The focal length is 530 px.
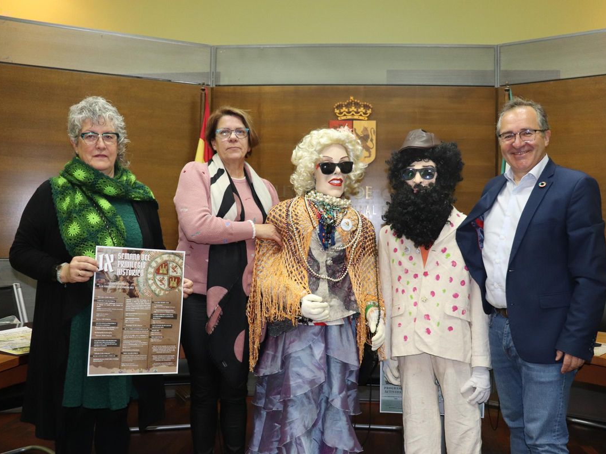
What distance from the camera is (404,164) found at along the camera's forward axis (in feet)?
7.92

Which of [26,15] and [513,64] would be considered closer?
[513,64]

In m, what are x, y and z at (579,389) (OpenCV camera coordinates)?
(2.03, 1.19, 3.87)

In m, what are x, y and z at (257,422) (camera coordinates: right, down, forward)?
(-0.20, 0.85, 2.32)

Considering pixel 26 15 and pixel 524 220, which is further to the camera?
pixel 26 15

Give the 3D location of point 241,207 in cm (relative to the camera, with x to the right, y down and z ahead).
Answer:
(-28, -9, 246)

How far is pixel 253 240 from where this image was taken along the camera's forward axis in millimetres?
2462

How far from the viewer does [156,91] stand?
13.7ft

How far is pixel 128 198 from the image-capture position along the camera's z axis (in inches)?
88.1

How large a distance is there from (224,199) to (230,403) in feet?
3.02

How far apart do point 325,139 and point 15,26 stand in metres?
2.90

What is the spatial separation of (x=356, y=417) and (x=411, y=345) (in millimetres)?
1848

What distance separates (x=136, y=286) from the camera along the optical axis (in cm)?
205

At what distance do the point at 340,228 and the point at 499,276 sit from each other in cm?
66

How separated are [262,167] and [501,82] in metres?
1.99

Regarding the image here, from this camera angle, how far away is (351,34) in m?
5.33

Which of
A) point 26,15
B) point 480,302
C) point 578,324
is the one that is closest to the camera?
point 578,324

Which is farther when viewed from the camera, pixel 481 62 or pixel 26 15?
pixel 26 15

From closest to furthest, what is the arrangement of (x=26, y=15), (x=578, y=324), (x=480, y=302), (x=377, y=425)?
(x=578, y=324), (x=480, y=302), (x=377, y=425), (x=26, y=15)

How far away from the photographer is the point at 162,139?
420 cm

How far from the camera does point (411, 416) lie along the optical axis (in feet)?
7.21

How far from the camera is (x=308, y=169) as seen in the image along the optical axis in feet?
7.77

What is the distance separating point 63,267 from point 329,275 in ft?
3.35
